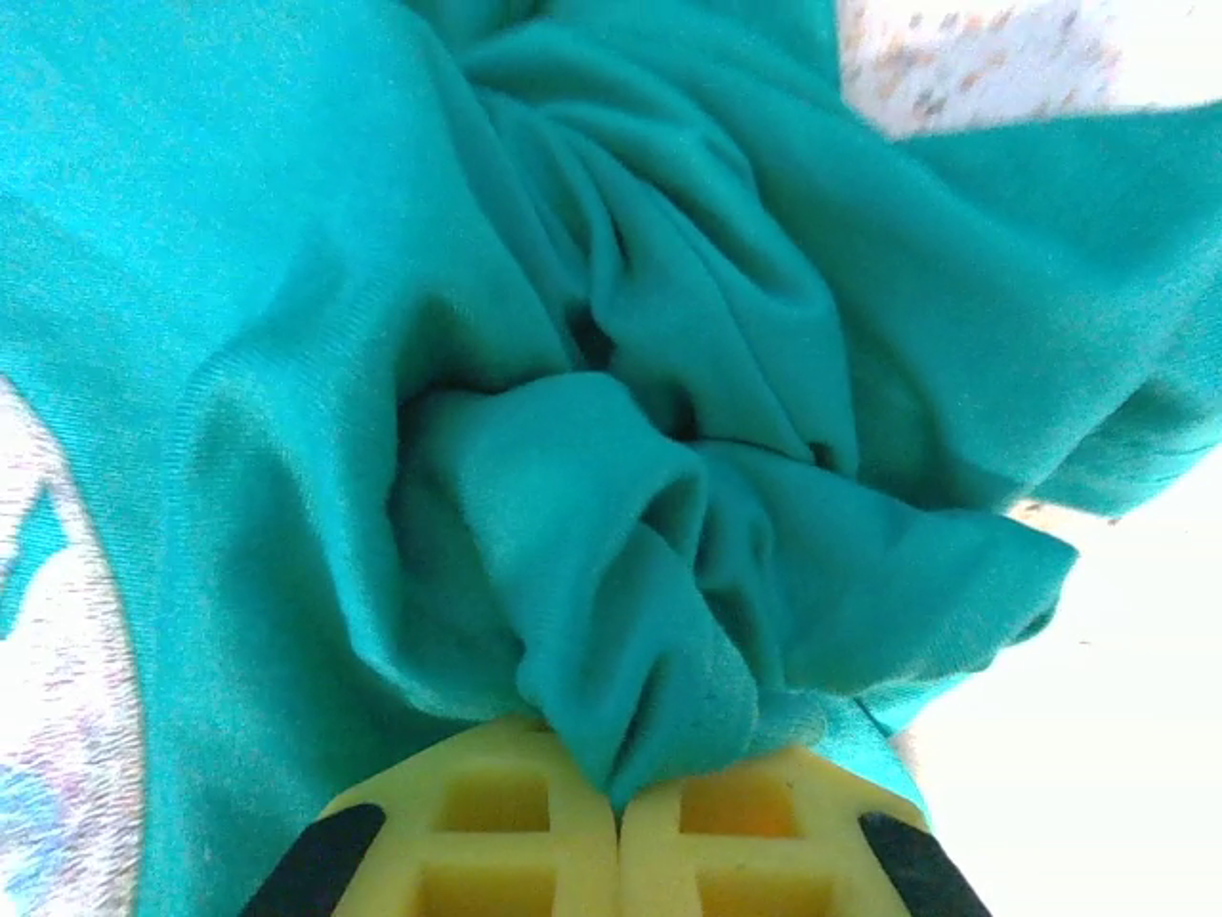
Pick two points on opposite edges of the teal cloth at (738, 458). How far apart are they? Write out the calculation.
True size ≈ 15.5 cm
Edge pixels: (69, 458), (1198, 458)
Size in the image = 1198 − 69 = 1129 px
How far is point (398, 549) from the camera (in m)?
0.072
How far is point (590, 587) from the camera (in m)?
0.065
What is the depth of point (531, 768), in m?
0.070
